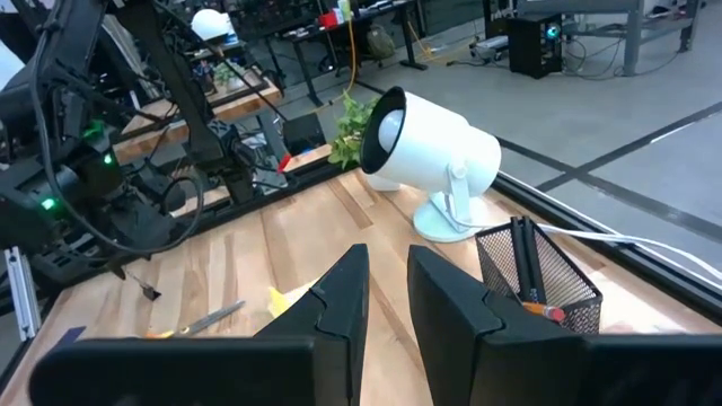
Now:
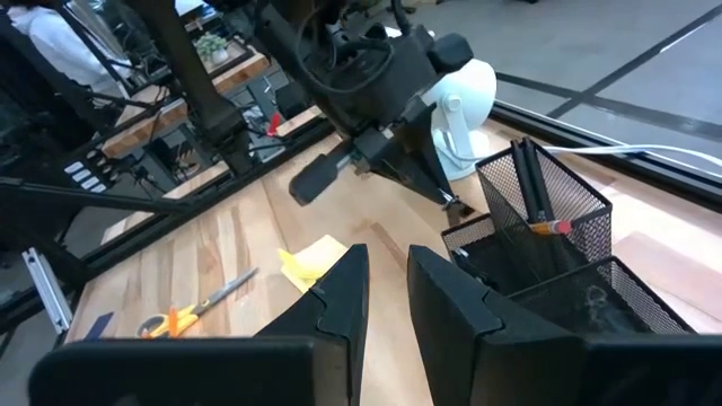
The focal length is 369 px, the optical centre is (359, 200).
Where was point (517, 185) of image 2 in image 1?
[512, 259]
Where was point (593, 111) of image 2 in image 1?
[585, 188]
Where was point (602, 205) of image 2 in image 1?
[593, 295]
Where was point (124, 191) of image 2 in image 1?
hidden
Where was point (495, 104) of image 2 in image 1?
[498, 175]
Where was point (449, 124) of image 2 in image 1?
[452, 189]
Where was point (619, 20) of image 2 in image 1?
[616, 107]
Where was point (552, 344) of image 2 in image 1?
on the gripper
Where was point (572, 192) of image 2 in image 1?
[565, 275]
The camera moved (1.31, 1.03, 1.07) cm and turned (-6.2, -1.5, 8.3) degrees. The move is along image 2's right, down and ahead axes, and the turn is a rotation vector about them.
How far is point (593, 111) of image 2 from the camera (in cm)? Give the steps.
In image 1: (585, 188)
Lens distortion: small
Without the rotation = (585, 188) rotated by (6.2, 1.5, -8.3) degrees = (595, 113)
Shift in x = 595 - 593 = 2 px, too small to triangulate
Estimated depth ≈ 174.5 cm
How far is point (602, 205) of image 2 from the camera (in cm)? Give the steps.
In image 1: (593, 295)
Lens distortion: small
Without the rotation = (593, 295) rotated by (6.2, 1.5, -8.3) degrees = (611, 220)
Shift in y = 220 - 205 = 15 px
Pixels from centre = 220 - 200 = 20 px
Depth = (focal length × move down - pixels from centre × move ahead) / shift = (369 × 1.03 - 20 × 1.07) / 15 = (380.07 - 21.4) / 15 = 358.67 / 15 = 23.9 cm
